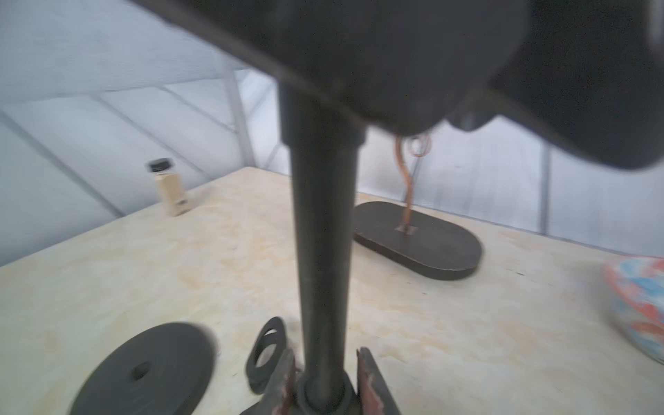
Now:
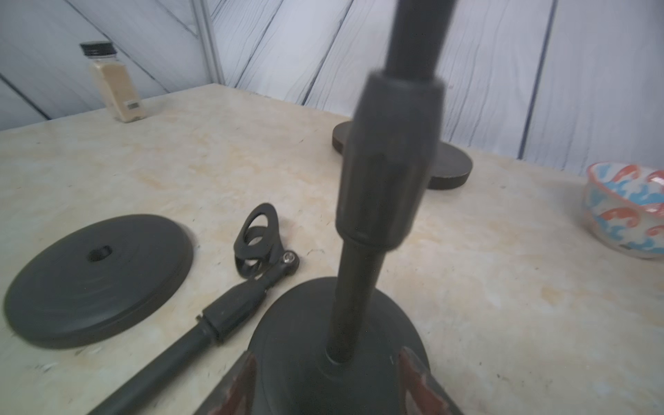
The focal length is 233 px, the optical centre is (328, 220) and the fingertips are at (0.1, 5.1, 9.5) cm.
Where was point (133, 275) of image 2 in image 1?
[163, 393]
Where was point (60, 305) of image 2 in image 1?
out of view
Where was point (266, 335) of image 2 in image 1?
out of view
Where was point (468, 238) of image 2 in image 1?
[479, 344]
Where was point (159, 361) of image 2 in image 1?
out of view
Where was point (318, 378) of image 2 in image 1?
out of view
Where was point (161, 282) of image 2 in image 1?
[183, 401]
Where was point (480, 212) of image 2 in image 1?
[493, 310]
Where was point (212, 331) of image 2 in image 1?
out of view
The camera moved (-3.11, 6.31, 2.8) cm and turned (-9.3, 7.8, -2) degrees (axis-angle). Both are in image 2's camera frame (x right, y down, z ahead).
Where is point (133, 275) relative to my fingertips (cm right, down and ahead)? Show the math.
Same point in image 1: (163, 393)
Lens distortion: small, but non-square pixels can throw off triangulation
Depth ≈ 16.8 cm
Right of the camera ≈ -14.1 cm
Down from the camera ≈ 3.7 cm
From the fingertips = (right, down, depth) - fingertips = (-14.1, 3.7, 16.8) - (0.1, 5.1, 9.5) = (-14.2, -1.4, 7.3) cm
Would closing now pinch that exact spot? no
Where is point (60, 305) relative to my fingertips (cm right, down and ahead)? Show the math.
Same point in image 1: out of view, so can't triangulate
Depth ≈ 15.0 cm
Right of the camera ≈ -17.4 cm
Down from the camera ≈ 5.0 cm
From the fingertips = (right, down, depth) - fingertips = (-17.4, 5.0, 15.0) - (0.1, 5.1, 9.5) = (-17.5, -0.1, 5.5) cm
Would closing now pinch that exact spot? no
